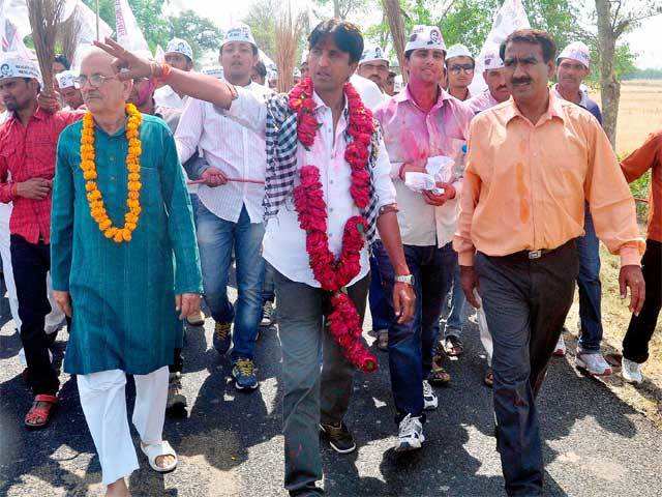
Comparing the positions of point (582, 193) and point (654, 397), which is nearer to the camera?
point (582, 193)

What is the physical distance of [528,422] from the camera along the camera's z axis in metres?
3.17

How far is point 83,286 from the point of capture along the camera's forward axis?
10.3 ft

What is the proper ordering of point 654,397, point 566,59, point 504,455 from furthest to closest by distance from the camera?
1. point 566,59
2. point 654,397
3. point 504,455

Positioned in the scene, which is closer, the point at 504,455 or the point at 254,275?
the point at 504,455

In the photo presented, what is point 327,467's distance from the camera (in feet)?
11.7

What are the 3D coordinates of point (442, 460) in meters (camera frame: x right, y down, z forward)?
(0.63, 1.21, 3.62)

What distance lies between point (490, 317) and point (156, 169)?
1.90 metres

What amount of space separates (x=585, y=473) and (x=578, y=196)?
1531mm

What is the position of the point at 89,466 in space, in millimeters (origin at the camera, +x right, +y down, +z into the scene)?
(-1347, 1214, 3543)

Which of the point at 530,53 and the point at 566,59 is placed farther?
the point at 566,59

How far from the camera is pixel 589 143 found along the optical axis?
3.23 m

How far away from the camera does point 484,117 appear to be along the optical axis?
3.38m

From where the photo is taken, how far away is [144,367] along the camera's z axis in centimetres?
328

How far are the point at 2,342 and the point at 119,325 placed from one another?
290 centimetres

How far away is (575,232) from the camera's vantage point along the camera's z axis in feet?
10.7

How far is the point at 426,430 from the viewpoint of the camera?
398 centimetres

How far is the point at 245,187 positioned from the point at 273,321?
175cm

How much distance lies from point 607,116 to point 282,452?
351 inches

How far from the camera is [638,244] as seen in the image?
10.5ft

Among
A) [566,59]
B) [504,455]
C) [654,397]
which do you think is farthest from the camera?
[566,59]

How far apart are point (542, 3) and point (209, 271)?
11.1m

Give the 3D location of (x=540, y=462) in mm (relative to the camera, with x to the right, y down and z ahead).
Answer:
(1037, 1058, 3146)
